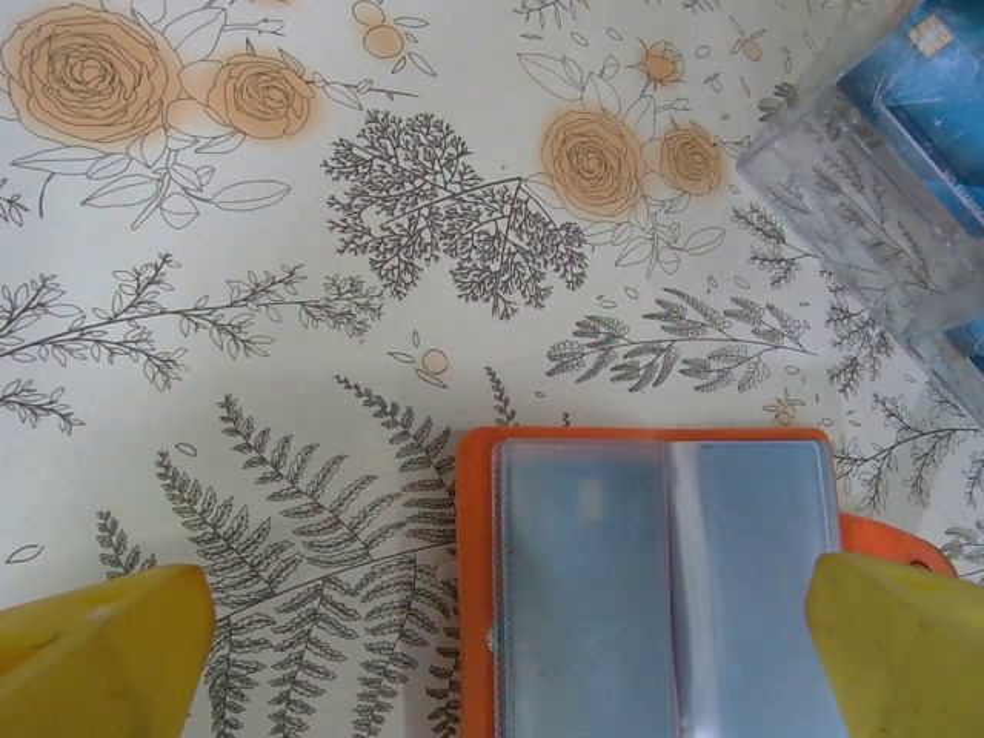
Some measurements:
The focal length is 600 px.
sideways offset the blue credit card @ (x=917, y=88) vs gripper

right by 14.3 cm

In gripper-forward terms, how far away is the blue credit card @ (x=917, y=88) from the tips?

15.9 cm

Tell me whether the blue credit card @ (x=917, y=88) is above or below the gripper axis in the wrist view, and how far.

up by 7.0 cm

